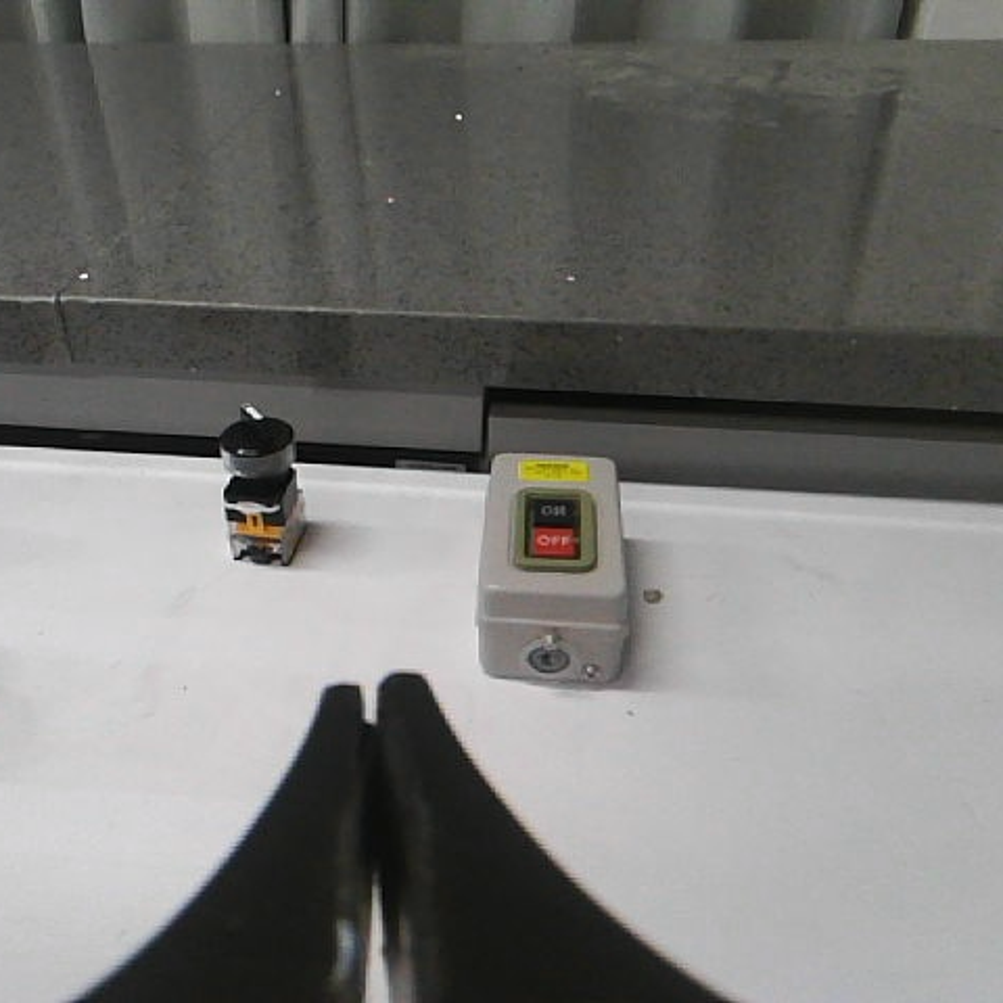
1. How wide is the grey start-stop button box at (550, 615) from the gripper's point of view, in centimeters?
5.6 centimeters
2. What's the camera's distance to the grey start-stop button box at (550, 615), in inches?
15.8 inches
